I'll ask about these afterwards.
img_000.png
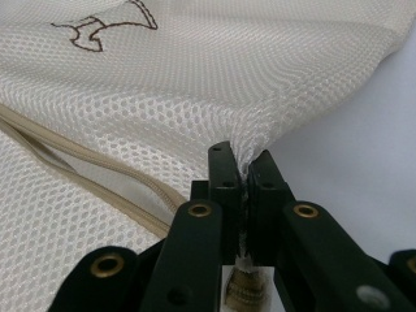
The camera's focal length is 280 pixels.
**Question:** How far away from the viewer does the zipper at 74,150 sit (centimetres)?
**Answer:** 14.9 centimeters

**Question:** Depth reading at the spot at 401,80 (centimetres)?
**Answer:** 19.8 centimeters

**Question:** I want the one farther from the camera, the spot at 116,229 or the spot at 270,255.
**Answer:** The spot at 116,229

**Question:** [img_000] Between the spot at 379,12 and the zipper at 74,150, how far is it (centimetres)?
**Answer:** 24.7 centimeters

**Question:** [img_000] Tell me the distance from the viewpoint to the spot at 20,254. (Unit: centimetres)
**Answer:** 12.5 centimeters

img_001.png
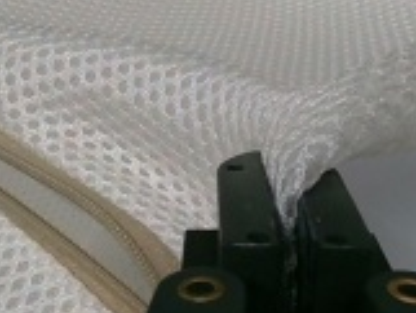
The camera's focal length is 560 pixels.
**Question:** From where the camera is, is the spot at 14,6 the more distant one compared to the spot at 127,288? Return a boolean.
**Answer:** True

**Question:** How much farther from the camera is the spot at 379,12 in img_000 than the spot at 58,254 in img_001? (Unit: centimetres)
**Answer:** 9.4 centimeters

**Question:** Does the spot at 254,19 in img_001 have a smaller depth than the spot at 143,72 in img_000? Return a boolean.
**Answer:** False

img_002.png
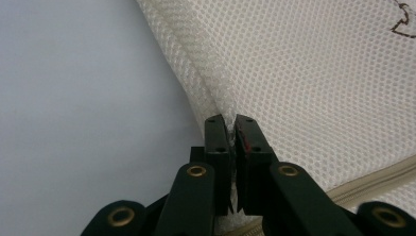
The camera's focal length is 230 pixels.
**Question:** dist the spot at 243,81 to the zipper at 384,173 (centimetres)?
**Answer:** 10.3 centimeters

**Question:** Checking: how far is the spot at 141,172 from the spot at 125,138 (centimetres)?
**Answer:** 2.1 centimeters

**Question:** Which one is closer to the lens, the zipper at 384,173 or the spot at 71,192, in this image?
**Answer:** The spot at 71,192

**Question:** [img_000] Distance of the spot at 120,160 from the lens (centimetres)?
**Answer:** 13.9 centimeters

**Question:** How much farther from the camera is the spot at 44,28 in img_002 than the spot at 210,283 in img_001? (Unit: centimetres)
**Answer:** 7.1 centimeters

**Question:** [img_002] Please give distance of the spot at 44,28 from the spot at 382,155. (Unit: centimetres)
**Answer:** 22.8 centimeters

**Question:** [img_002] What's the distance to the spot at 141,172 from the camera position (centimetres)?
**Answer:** 11.8 centimeters

